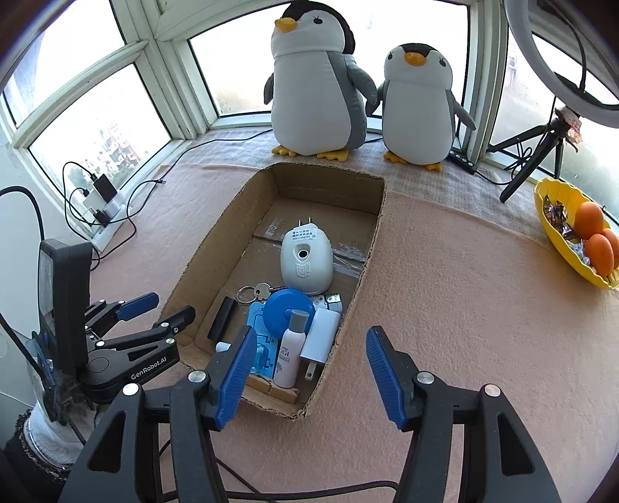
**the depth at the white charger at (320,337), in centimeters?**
19.5

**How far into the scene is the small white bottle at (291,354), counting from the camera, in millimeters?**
193

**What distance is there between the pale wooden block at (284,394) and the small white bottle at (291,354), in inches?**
1.6

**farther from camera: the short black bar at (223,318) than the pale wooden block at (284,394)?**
yes

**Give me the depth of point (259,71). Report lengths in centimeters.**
41.4

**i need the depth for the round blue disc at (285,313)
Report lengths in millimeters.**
217

